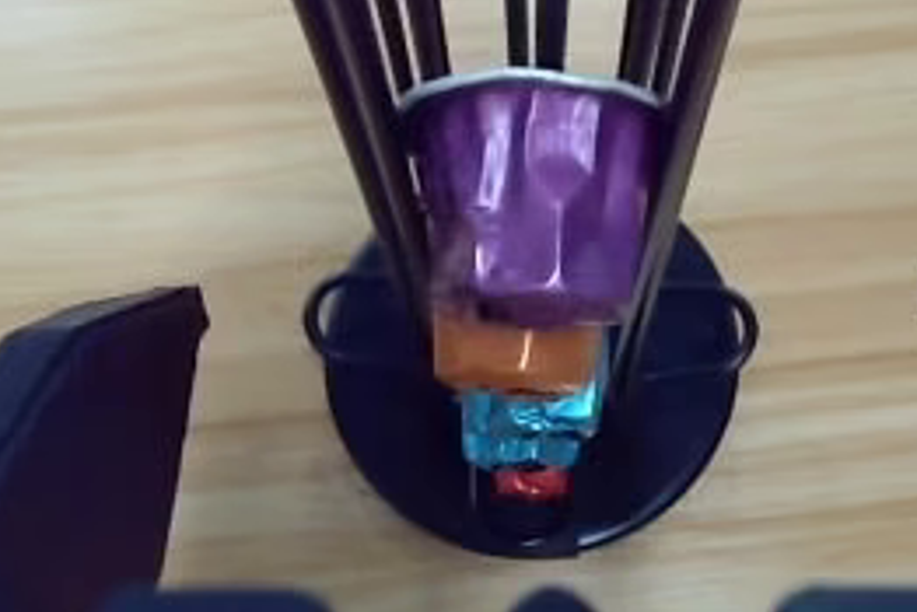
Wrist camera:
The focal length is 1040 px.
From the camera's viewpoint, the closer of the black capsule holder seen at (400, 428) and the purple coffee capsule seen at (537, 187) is the purple coffee capsule.
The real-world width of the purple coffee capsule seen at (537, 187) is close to 3 cm.
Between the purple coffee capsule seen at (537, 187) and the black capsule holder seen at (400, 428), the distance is 16 cm.
